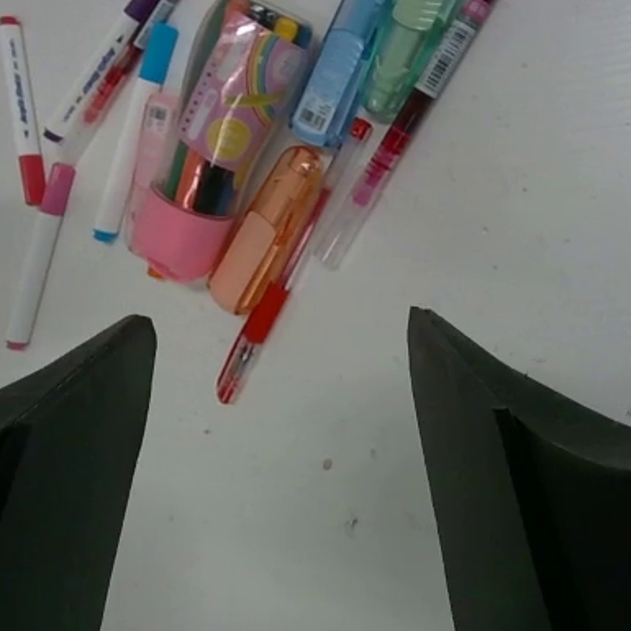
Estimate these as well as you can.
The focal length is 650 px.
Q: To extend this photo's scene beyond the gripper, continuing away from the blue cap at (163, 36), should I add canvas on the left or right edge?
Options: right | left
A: right
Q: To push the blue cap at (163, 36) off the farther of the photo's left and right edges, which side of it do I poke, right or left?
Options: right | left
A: left
